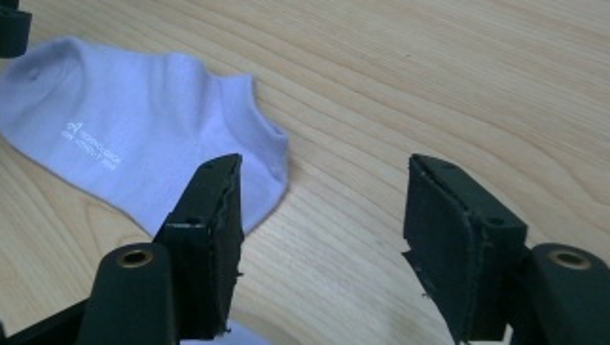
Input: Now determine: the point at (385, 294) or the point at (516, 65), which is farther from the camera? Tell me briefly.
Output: The point at (516, 65) is farther.
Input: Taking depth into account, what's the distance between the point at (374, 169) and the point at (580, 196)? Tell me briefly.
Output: The distance is about 7.6 centimeters.
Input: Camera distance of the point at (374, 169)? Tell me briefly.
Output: About 17.4 centimeters from the camera.
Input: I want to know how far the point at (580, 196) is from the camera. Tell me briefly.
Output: Estimated at 15.6 centimeters.
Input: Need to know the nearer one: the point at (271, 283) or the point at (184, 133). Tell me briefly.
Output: The point at (271, 283) is nearer the lens.
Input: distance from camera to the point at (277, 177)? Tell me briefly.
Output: 17.3 centimeters.
